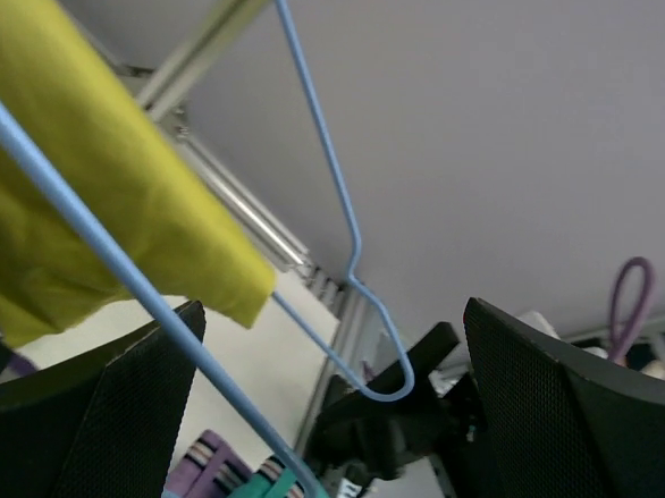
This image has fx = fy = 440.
estimated 3D distance, the surface at <469, 325> to the surface at <375, 239>: 627 millimetres
measured depth of the surface at <375, 239>: 770 millimetres
the surface at <99, 203> depth estimate: 231 millimetres
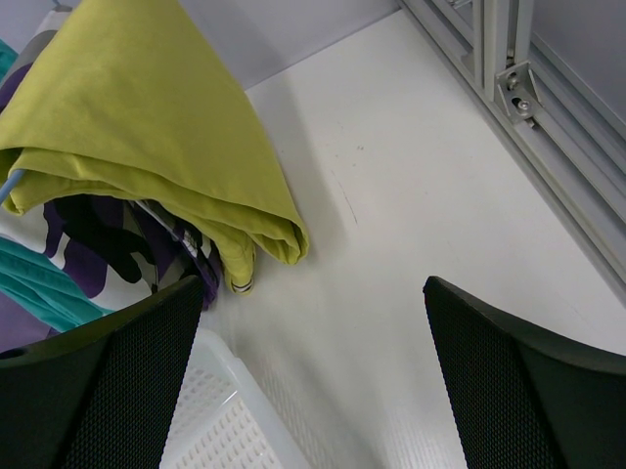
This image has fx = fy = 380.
estimated 3D distance, the surface at <547, 262> to the surface at <139, 72>: 383 millimetres
measured depth of the surface at <139, 72>: 262 millimetres
the surface at <583, 286> depth estimate: 343 millimetres
